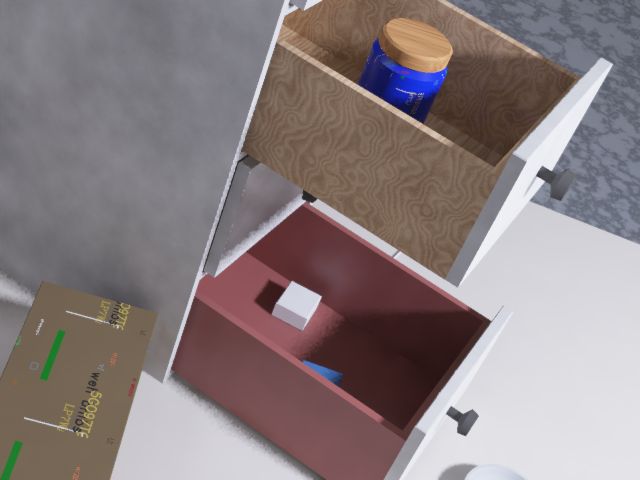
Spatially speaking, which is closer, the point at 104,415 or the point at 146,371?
the point at 104,415

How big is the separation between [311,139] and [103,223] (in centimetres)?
25.1

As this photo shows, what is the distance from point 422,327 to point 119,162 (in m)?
0.381

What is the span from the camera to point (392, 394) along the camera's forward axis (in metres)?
1.097

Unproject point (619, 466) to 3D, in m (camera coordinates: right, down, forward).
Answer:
(0.326, 0.247, 1.136)

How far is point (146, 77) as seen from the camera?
2.805 feet

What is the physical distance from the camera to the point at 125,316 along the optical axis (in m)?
0.963

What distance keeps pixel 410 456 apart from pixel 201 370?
0.738 feet

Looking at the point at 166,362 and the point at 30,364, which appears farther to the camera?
the point at 166,362

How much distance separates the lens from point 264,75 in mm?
802

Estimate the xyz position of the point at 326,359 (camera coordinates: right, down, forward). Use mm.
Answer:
(7, 127, 1105)

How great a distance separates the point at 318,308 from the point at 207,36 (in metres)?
0.433

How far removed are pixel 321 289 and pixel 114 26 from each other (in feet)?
1.383

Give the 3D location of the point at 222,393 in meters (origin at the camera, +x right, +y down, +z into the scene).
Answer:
(-0.095, 0.149, 1.012)

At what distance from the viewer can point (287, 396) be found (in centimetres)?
96.7

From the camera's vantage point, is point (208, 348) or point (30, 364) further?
point (208, 348)

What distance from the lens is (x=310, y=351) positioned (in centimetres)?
110.7

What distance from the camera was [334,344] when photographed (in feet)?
3.692

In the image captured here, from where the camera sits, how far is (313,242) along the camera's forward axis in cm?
113.3

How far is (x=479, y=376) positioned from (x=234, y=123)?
1.606ft

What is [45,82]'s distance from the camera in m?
0.917
